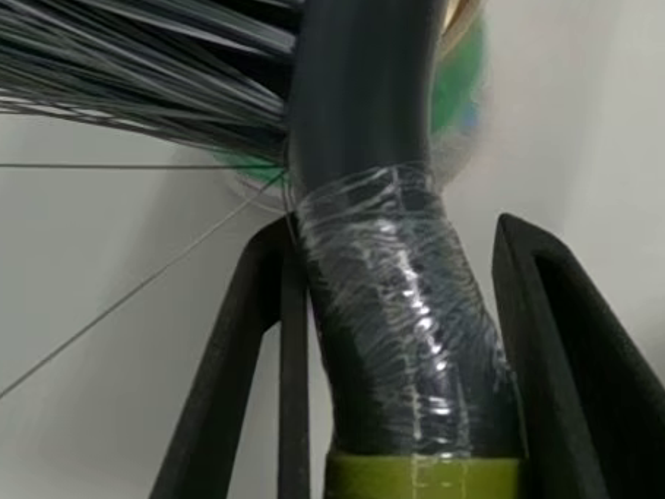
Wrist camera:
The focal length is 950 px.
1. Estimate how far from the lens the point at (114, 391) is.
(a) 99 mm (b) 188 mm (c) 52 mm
b
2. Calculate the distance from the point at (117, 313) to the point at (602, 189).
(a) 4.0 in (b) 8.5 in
a
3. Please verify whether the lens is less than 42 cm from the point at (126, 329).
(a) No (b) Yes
b
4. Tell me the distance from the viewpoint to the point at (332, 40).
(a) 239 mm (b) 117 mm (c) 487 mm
b
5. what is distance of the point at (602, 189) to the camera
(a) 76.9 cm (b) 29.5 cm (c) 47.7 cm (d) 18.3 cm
d
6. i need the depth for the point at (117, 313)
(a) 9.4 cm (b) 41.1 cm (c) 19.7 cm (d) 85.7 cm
c
